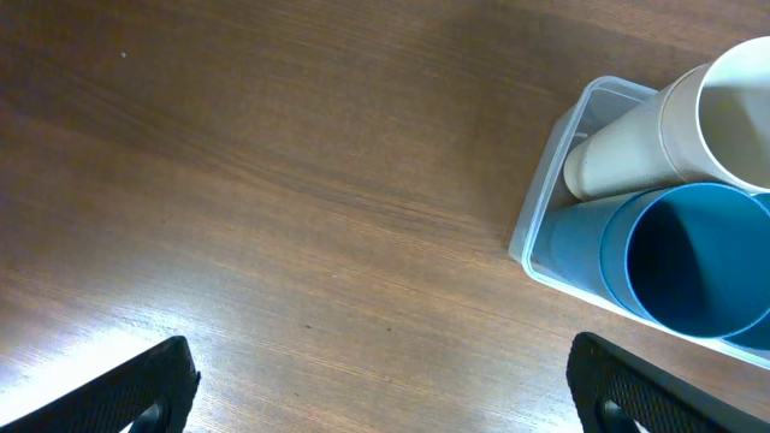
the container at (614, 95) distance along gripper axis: 10.8 inches
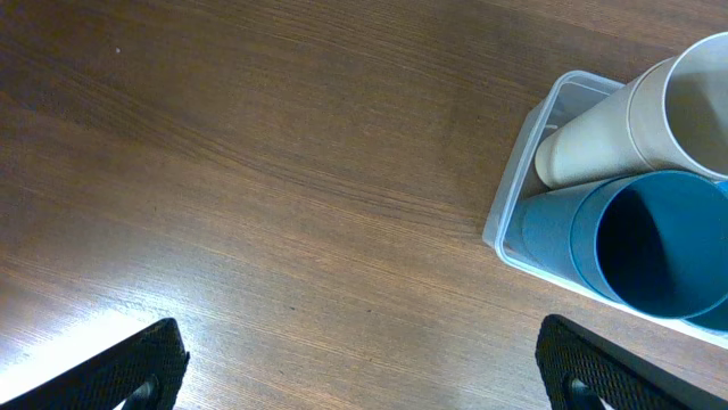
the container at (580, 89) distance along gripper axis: 10.7 inches
